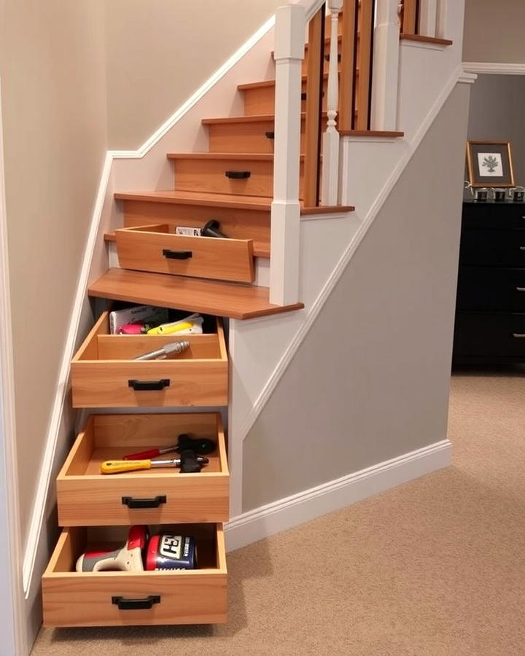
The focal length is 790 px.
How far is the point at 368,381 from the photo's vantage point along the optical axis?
279 cm

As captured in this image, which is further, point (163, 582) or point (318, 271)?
point (318, 271)

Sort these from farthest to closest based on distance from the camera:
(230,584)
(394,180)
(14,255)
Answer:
(394,180)
(230,584)
(14,255)

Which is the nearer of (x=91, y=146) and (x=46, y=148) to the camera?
(x=46, y=148)

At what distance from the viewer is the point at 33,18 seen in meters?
2.00

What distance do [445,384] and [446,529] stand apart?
67 centimetres

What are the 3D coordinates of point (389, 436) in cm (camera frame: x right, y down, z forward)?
(46, 40, 292)

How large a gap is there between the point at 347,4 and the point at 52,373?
4.82 ft

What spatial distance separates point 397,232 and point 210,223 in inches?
26.5

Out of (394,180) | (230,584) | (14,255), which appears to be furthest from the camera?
(394,180)

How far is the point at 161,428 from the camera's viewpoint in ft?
8.05

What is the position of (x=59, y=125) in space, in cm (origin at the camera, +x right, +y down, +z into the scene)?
(-58, -58, 227)

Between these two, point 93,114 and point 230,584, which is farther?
point 93,114

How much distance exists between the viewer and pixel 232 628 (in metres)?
2.04

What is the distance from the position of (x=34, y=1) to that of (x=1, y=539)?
1.32m

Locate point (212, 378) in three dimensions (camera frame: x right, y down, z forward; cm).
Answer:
(-14, 14, 219)

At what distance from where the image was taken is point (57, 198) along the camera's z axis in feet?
7.43

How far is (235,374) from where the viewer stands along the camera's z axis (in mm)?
2330

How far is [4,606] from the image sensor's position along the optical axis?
1.82 meters

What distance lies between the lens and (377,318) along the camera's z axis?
109 inches

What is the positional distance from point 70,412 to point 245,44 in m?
1.98

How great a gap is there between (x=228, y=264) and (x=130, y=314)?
0.37m

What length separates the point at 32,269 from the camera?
6.58ft
